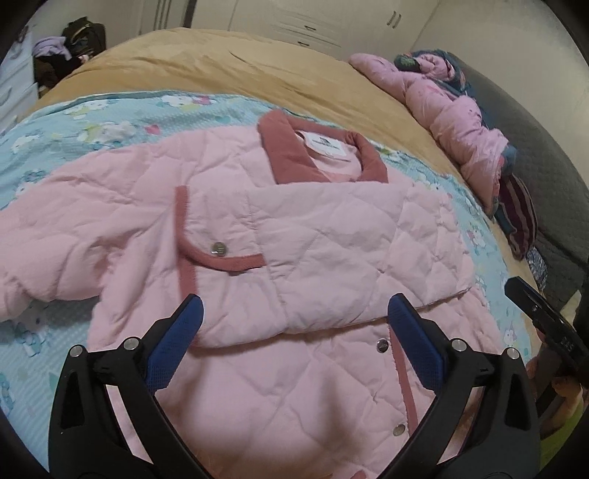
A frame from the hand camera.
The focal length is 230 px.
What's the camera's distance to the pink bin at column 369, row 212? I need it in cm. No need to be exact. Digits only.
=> Not found.
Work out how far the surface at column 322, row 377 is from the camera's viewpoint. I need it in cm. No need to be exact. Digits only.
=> 16
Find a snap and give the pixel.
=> column 218, row 247
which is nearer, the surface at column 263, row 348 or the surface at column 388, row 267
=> surface at column 263, row 348
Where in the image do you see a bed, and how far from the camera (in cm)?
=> column 258, row 66, 59 cm
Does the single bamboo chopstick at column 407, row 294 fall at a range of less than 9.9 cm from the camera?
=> Not found.
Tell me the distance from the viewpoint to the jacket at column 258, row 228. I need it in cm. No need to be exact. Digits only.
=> 21
